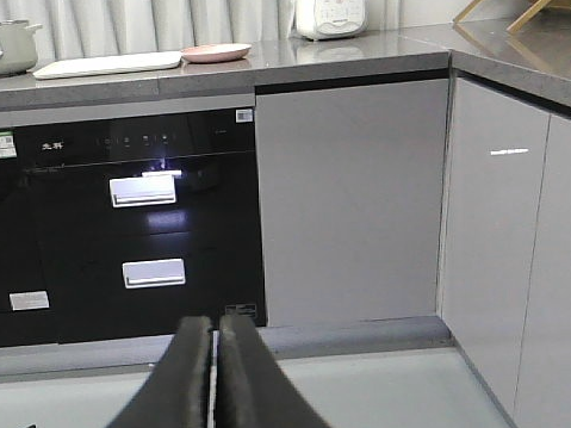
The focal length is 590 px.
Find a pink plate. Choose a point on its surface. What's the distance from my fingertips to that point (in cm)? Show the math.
Where the fingertips would meet: at (216, 361), depth ≈ 12.0 cm
Pink plate: at (208, 53), depth ≈ 151.9 cm
Forward = object depth − fingertip depth = 151.9 − 12.0 = 139.9 cm
Right of the fingertips ≈ -2.0 cm
Down from the fingertips ≈ -44.2 cm
Total distance = √(forward² + right² + down²) = √(139.9² + (-2.0)² + (-44.2)²) = 146.7 cm
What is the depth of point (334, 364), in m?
1.652
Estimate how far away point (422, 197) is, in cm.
151.2
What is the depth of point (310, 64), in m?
1.378
